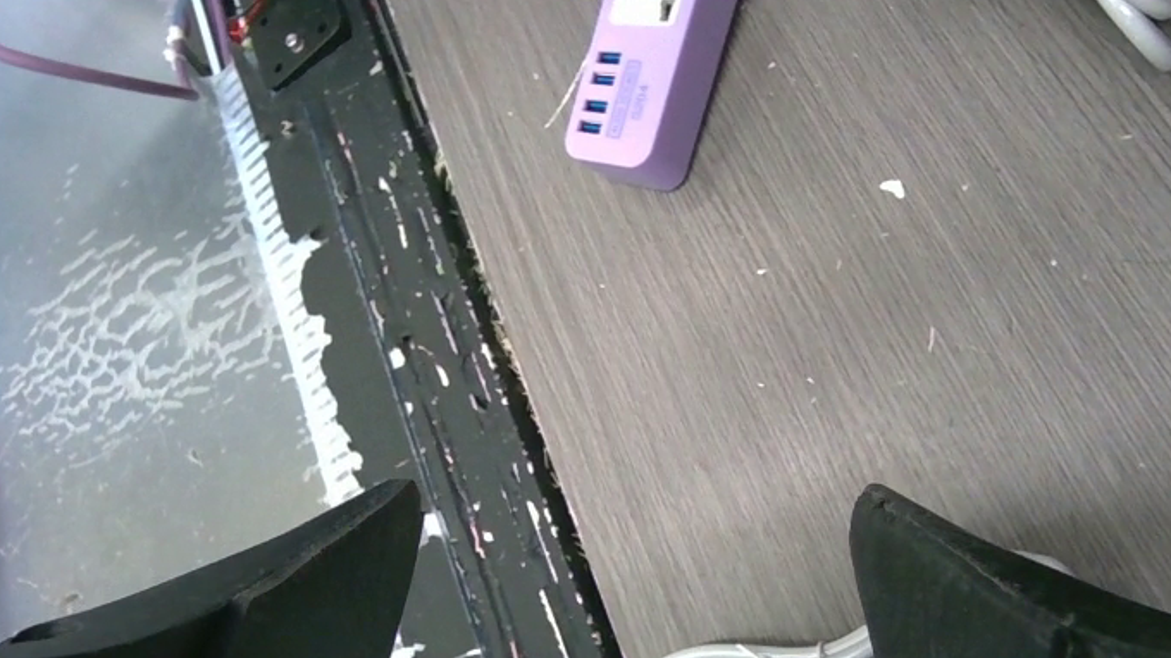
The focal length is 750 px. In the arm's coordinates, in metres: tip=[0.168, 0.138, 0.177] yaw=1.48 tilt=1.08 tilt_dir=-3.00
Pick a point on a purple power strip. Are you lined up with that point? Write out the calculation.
Purple power strip: pixel (639, 104)
Spot straight below the gripper: (797, 516)
Error right in the picture: about -0.053 m
Error up in the picture: about 0.174 m
Picture right, in the arm's axes = (cos(yaw), sin(yaw)) = (cos(1.48), sin(1.48)) = (0.091, 0.996)
Picture up, in the arm's axes = (-sin(yaw), cos(yaw)) = (-0.996, 0.091)
Move = error right * picture right + error up * picture up = -0.053 * (0.091, 0.996) + 0.174 * (-0.996, 0.091) = (-0.178, -0.037) m
Target = tip + move = (0.168, 0.138) + (-0.178, -0.037) = (-0.010, 0.101) m
Distance to move = sqrt((-0.178)^2 + (-0.037)^2) = 0.182 m
Lined up (within 0.02 m)? 0.182 >= 0.02, so no
